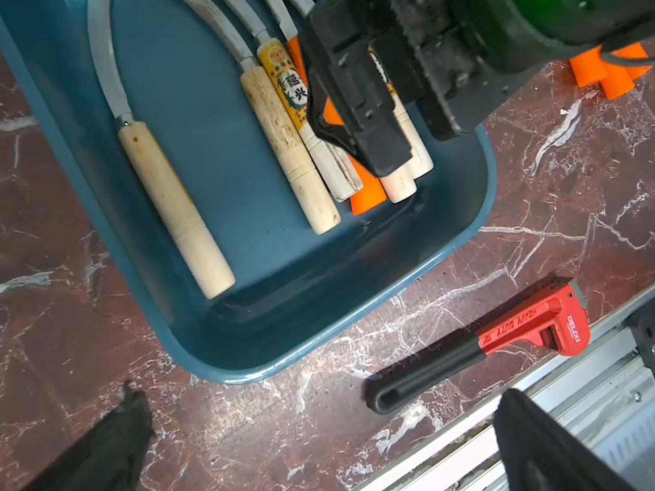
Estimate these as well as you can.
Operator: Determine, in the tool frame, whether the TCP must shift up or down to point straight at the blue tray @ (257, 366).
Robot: Down
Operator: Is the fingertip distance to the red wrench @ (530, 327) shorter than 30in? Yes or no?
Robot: Yes
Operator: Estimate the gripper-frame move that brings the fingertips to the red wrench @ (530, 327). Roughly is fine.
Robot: 7in right, then 6in down, then 7in forward
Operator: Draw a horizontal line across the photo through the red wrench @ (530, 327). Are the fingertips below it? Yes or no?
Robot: Yes
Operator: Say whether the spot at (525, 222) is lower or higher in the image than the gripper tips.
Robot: Higher
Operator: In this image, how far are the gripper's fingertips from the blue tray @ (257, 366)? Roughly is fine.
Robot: About 5in
